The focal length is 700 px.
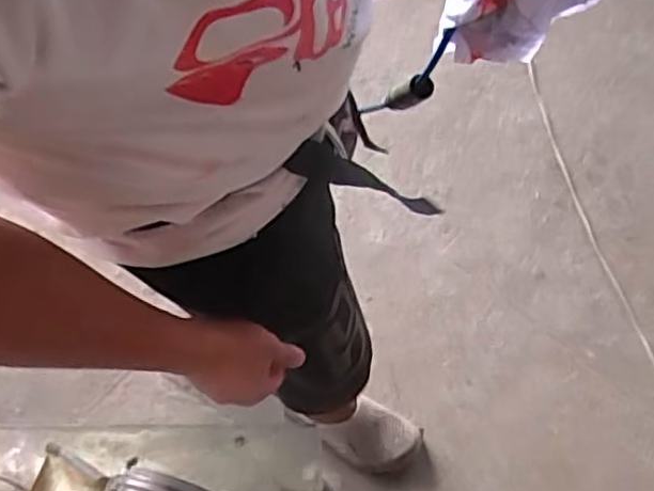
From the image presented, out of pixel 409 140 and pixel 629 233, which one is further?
pixel 409 140

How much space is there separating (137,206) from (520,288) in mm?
1031

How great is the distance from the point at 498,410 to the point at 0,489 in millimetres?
843

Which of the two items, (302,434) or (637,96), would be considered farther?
(637,96)

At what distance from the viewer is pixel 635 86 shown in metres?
1.59

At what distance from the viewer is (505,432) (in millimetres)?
1251

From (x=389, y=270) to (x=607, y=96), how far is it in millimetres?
668

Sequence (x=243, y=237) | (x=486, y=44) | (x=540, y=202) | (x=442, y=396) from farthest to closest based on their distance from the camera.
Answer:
(x=540, y=202)
(x=442, y=396)
(x=486, y=44)
(x=243, y=237)

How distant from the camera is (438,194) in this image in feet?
4.93

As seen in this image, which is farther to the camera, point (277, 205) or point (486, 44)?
point (486, 44)

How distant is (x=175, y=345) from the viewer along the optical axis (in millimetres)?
536

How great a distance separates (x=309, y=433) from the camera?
72.1 centimetres

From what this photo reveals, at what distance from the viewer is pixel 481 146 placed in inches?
60.99

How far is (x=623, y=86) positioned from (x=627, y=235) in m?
0.40

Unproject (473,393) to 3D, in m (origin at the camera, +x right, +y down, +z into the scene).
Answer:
(0.273, 0.275, 1.290)

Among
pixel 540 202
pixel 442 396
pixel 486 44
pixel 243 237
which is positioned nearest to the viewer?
pixel 243 237

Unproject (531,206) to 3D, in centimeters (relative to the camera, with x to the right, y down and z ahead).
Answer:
(43.1, -8.2, 145.5)

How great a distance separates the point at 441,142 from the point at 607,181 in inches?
14.52

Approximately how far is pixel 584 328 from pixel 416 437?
39.2cm

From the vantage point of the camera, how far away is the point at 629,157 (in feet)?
4.90

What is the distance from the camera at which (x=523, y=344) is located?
132.6 centimetres

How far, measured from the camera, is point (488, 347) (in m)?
1.33

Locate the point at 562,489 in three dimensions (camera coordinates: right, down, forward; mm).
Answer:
(410, 425, 1196)
